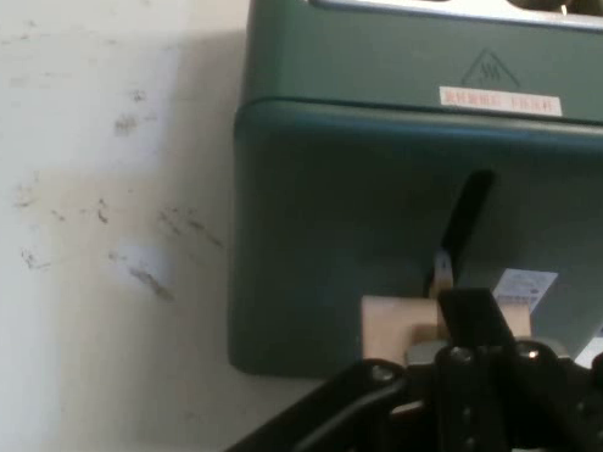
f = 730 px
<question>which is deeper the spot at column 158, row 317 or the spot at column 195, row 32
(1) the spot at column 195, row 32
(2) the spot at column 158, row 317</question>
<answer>1</answer>
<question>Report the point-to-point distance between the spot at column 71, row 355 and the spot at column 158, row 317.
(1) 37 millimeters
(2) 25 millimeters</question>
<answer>1</answer>
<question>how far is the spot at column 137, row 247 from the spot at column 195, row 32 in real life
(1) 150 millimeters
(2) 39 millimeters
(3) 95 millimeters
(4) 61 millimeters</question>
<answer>1</answer>
